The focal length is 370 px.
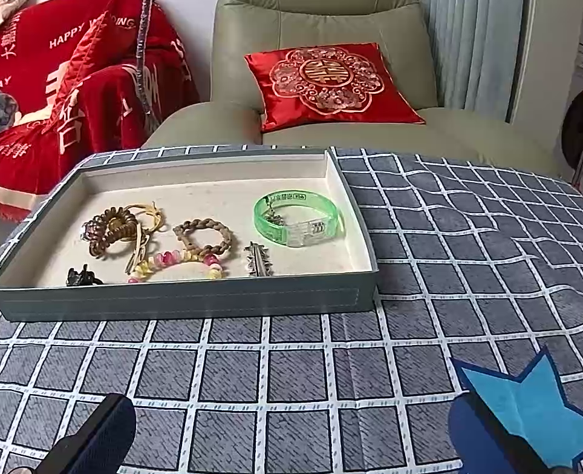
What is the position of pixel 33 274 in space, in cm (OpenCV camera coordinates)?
(-23.1, 2.5, 27.5)

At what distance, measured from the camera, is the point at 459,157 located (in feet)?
2.436

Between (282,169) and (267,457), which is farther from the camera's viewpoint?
(282,169)

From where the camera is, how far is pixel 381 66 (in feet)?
3.424

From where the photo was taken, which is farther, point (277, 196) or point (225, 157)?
point (225, 157)

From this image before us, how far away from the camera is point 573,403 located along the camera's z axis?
17.9cm

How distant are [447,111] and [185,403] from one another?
3.604 feet

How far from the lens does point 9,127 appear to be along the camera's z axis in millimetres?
1120

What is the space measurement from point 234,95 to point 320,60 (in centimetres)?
30.3

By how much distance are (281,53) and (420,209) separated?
86.1cm

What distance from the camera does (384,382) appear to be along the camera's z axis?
0.203 metres

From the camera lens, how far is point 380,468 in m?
0.158

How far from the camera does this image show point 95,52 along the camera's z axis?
0.893 metres

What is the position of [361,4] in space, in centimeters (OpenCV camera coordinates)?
(24.6, -84.4, 113.3)

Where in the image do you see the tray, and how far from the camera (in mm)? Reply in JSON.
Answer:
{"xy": [186, 299], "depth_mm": 232}

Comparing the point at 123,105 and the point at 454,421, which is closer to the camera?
the point at 454,421

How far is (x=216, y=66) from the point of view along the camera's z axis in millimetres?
1164

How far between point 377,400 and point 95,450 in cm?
16.2
